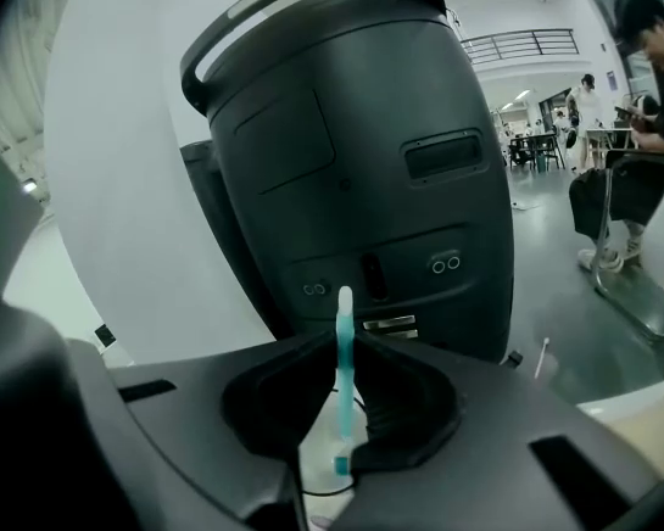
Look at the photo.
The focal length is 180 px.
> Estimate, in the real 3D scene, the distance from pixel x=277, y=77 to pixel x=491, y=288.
about 0.503 m
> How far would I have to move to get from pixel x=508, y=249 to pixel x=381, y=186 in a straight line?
about 0.262 m
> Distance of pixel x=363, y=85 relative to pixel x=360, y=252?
about 0.242 m
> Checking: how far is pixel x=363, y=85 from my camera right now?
about 0.172 m
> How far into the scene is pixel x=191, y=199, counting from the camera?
about 0.282 m
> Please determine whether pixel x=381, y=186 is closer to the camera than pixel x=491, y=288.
yes
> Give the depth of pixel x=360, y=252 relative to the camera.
about 0.286 m
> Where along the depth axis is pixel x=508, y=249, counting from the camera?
about 0.245 m
